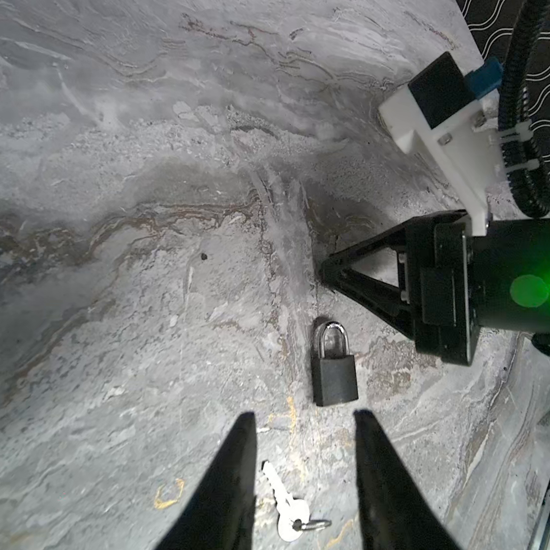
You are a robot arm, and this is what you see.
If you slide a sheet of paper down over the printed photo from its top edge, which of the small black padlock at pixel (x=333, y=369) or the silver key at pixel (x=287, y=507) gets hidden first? the small black padlock
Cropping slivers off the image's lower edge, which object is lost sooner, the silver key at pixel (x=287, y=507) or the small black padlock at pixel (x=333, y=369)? the silver key
